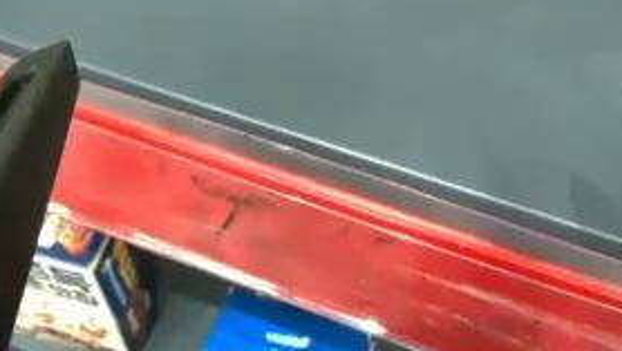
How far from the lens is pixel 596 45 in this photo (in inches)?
8.65

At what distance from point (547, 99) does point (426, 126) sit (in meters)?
0.037

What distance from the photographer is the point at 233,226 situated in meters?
0.210

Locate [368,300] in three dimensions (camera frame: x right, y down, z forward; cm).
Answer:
(1.6, 3.4, 20.8)

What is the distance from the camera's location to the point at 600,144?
7.86 inches

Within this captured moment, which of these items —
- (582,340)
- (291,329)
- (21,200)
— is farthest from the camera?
(291,329)

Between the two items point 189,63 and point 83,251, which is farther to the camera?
point 83,251

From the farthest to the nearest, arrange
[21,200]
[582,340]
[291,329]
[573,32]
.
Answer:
[291,329]
[573,32]
[582,340]
[21,200]

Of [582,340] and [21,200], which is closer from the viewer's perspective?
[21,200]

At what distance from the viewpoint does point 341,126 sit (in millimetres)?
202

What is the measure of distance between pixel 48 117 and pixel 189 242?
11.5 centimetres

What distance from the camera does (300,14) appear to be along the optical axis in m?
0.226

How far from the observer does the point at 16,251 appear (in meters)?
0.098

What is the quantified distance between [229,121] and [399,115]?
0.047 m

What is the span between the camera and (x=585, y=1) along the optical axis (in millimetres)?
230

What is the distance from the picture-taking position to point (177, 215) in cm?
21.6

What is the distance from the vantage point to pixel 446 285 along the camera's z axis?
196mm

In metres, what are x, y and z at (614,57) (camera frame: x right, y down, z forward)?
(0.091, -0.036, 0.218)

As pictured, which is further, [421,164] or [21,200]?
[421,164]

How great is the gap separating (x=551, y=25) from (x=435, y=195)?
74mm

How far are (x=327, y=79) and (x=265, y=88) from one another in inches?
0.72

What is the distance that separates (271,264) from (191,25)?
3.01 inches

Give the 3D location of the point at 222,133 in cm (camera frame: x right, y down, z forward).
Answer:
(-2.3, -1.1, 19.4)
